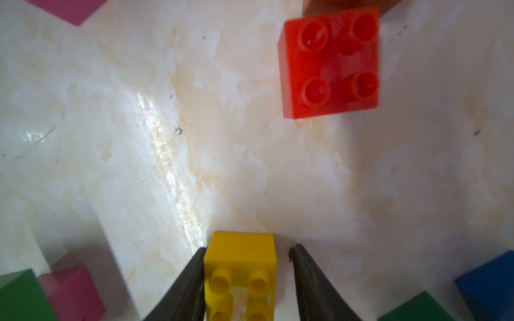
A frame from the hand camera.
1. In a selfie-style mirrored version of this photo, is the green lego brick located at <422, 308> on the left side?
yes
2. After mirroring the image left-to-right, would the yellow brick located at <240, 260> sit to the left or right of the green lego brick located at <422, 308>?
right
